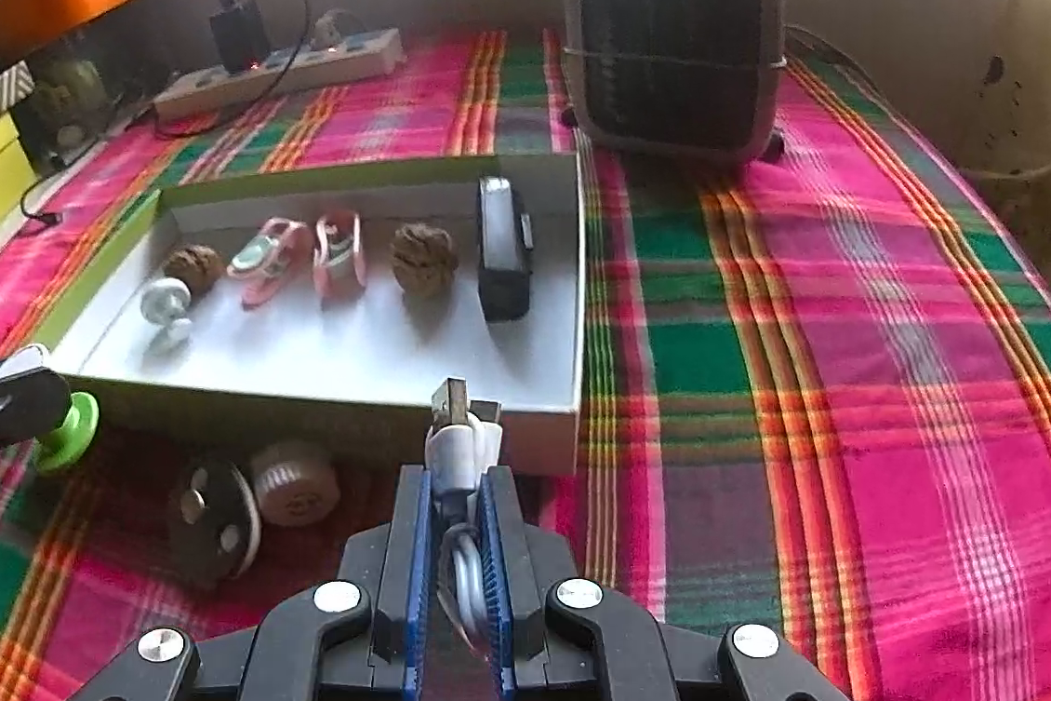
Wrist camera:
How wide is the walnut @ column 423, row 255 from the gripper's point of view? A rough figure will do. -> around 1 inch
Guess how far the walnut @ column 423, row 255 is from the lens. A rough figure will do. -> around 9 inches
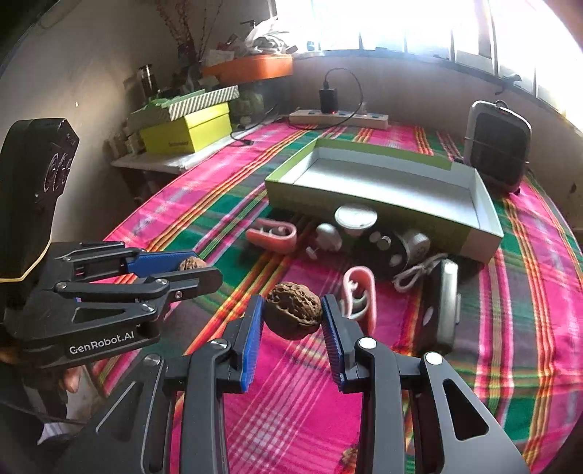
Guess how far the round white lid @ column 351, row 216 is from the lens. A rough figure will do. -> around 7 inches
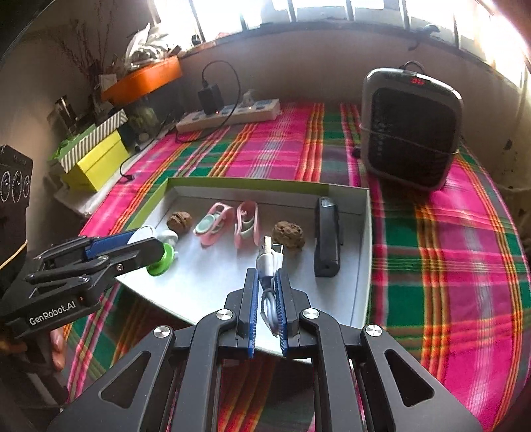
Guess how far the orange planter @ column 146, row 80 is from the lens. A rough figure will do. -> around 15 inches
